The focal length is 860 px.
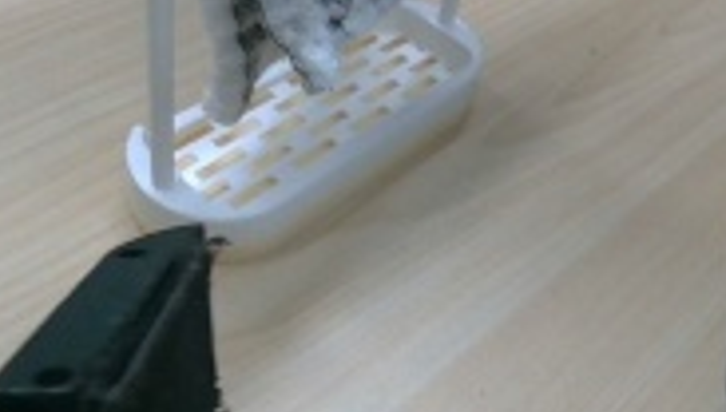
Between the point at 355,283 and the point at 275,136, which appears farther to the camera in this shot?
the point at 275,136

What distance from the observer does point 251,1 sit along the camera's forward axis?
0.258m

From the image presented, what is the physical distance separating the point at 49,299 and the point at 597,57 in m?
0.278

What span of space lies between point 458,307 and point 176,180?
108 mm

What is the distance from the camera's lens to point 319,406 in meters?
0.275

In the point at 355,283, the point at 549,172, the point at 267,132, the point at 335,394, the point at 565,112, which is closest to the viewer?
the point at 335,394

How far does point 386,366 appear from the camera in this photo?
0.945ft

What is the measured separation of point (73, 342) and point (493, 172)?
296 millimetres

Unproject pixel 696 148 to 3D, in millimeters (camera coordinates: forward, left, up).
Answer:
(387, -153, 26)

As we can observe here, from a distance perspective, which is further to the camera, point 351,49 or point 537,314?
point 351,49

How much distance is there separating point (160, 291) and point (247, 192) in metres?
0.233

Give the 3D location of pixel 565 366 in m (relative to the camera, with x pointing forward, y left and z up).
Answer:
(0.297, -0.071, -0.056)

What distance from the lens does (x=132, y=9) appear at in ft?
1.309

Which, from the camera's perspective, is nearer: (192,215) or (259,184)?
(192,215)

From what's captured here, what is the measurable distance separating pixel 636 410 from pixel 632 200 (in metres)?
0.103

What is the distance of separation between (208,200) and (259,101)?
70mm

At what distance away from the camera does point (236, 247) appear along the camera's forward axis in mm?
302

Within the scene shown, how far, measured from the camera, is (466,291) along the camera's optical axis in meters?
0.314

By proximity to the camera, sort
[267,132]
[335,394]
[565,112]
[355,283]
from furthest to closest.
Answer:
[565,112], [267,132], [355,283], [335,394]

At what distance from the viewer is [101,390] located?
0.069 metres

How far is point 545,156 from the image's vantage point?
369 millimetres

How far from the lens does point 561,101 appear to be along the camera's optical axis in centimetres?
39.6

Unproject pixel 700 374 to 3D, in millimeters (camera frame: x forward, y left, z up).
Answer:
(303, -122, -61)
